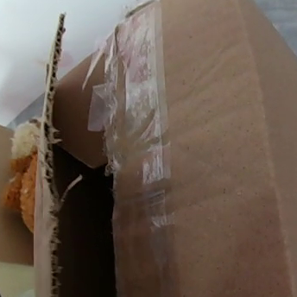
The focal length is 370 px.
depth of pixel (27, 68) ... 55 cm
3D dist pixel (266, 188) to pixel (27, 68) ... 53 cm
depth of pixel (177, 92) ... 13 cm
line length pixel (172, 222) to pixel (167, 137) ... 3 cm
